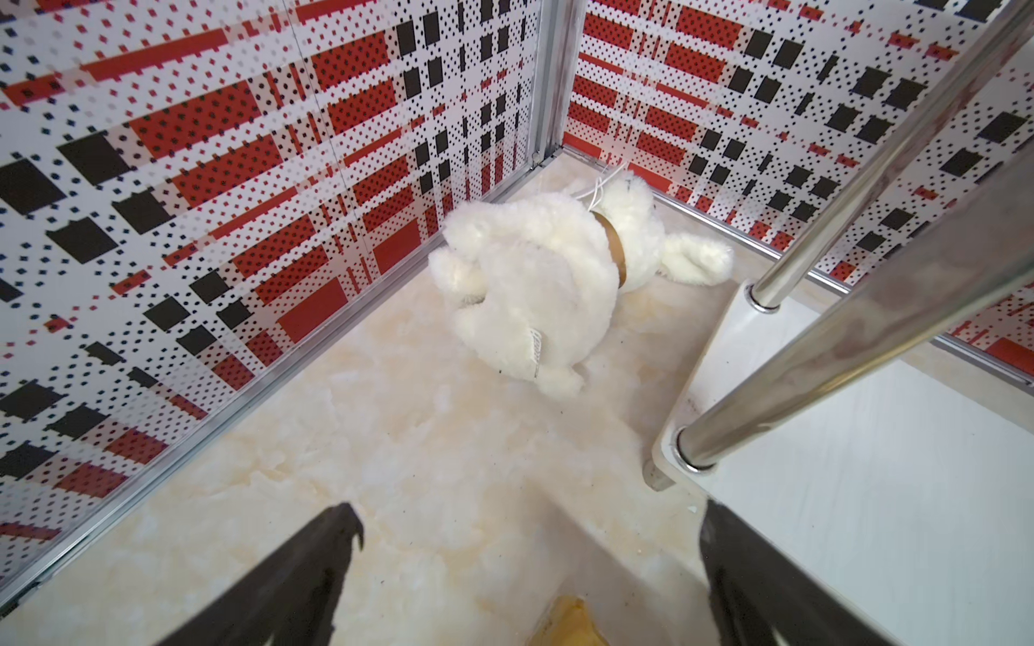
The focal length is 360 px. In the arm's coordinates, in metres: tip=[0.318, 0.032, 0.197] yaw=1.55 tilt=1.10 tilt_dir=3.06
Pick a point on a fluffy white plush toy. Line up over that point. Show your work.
Fluffy white plush toy: pixel (536, 263)
Going straight down, the gripper lands at: (491, 572)
Offset right in the image ≈ 0.020 m
Offset up in the image ≈ 0.163 m
Image right, in the arm's axes = (cos(yaw), sin(yaw)) = (cos(1.55), sin(1.55)) = (0.021, 1.000)
Image up, in the arm's axes = (-sin(yaw), cos(yaw)) = (-1.000, 0.021)
Move = offset right · image right + offset up · image up = 0.020 · (0.021, 1.000) + 0.163 · (-1.000, 0.021) = (-0.163, 0.023) m
Goal = tip + move = (0.318, 0.032) + (-0.163, 0.023) = (0.155, 0.055) m
Length of the move = √((-0.163)² + 0.023²) = 0.165 m
Lined up before the move (within 0.02 m)? 0.165 ≥ 0.02, so no
